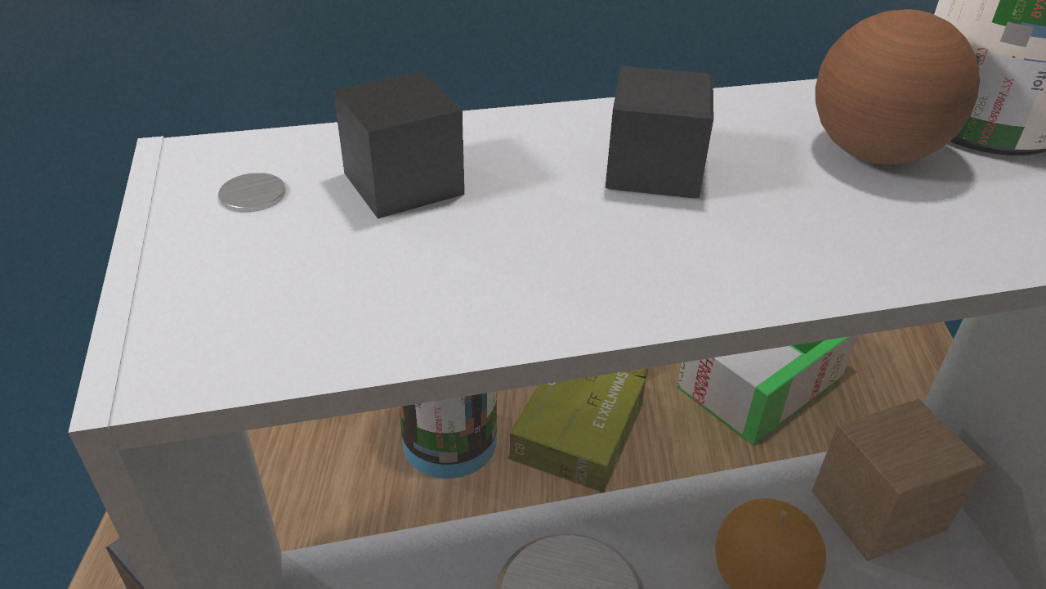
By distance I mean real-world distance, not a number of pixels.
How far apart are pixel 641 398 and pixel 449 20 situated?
2.48 m

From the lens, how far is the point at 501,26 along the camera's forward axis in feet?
9.26

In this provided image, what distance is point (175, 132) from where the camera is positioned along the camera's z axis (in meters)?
2.22

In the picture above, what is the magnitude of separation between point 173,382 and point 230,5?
9.921ft

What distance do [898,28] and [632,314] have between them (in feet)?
0.48

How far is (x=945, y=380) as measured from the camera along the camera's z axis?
0.55 meters

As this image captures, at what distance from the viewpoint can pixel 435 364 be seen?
23.8 centimetres

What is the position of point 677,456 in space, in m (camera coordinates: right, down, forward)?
(0.109, 0.115, 0.594)

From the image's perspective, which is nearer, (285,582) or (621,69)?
(621,69)

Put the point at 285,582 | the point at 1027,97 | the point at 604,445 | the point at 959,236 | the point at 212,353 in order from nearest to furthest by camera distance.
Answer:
the point at 212,353 → the point at 959,236 → the point at 1027,97 → the point at 285,582 → the point at 604,445

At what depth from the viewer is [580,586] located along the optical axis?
0.47 meters

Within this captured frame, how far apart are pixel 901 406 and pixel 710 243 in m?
0.31

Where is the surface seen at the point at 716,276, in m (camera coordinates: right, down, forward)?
(0.063, -0.006, 0.272)

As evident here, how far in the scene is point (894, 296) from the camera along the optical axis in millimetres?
266

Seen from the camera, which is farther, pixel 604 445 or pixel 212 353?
pixel 604 445

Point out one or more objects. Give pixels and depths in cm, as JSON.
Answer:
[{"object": "cube", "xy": [660, 132], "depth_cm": 29.2}, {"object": "ball", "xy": [897, 87], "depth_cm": 29.1}]

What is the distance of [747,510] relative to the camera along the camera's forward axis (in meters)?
0.48

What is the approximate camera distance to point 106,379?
23.0cm
